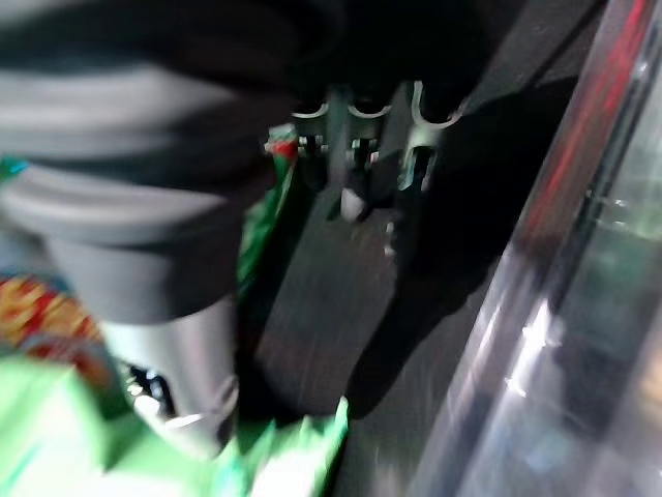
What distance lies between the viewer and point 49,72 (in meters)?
0.042

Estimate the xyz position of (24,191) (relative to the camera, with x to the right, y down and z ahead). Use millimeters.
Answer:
(-50, -12, 56)

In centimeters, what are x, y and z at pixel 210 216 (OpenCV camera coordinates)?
(-2.0, -0.9, 6.2)

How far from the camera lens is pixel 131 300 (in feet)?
0.233

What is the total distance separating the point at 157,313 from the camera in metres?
0.074

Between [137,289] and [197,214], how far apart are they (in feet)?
0.076

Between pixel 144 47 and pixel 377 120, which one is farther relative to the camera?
pixel 377 120

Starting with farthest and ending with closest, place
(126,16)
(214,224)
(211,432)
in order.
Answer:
(211,432), (214,224), (126,16)

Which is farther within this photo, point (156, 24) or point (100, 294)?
point (100, 294)

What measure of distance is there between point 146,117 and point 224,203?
0.020m

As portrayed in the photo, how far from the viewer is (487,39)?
0.228 ft

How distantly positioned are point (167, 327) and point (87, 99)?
5.0cm

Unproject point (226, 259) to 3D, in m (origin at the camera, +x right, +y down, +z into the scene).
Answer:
(-0.021, -0.001, 0.076)

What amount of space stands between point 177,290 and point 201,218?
0.064 ft

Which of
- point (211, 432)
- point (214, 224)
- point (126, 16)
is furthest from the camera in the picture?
point (211, 432)

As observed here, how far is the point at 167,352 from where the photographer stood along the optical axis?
81 mm

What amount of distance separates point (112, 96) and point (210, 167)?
17 millimetres

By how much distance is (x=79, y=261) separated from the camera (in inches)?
2.51

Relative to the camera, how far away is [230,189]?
62 millimetres

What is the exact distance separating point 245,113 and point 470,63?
5.7 centimetres

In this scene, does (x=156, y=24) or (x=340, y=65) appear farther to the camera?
(x=340, y=65)

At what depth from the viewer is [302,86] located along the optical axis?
8.1 centimetres

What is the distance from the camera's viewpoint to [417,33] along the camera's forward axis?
6.6 centimetres
